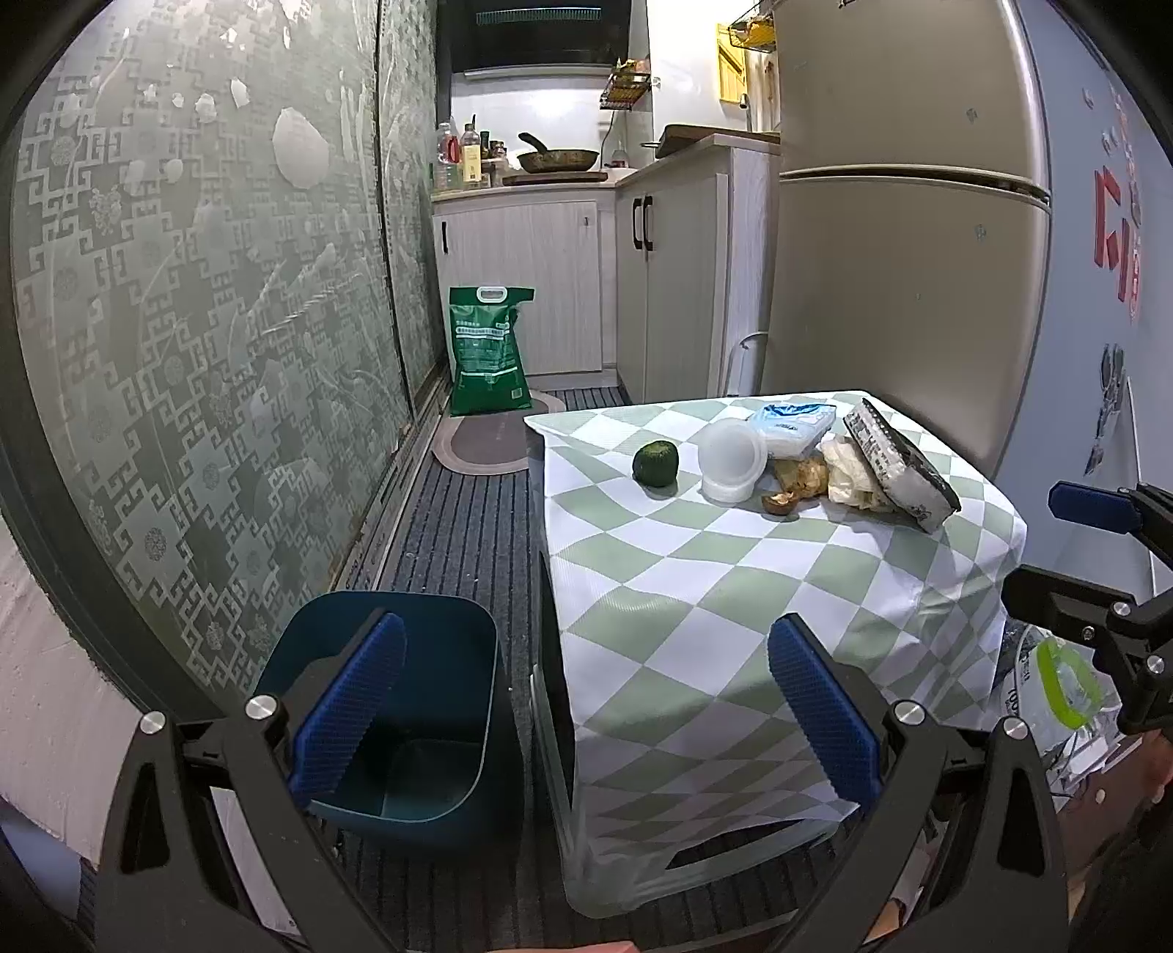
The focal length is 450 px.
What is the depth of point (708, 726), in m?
0.149
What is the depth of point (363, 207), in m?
0.712
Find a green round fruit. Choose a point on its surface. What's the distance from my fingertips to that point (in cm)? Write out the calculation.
Where the fingertips would meet: at (581, 603), depth ≈ 13.1 cm
Green round fruit: at (657, 461), depth ≈ 25.0 cm
Forward = object depth − fingertip depth = 25.0 − 13.1 = 11.9 cm
Right of the fingertips ≈ 4.3 cm
Down from the fingertips ≈ -4.8 cm
Total distance = √(forward² + right² + down²) = √(11.9² + 4.3² + (-4.8)²) = 13.5 cm
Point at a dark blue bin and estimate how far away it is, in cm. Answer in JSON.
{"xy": [429, 782], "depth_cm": 46.7}
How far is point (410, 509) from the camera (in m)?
0.974
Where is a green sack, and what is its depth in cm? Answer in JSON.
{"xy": [482, 316], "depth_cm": 133.4}
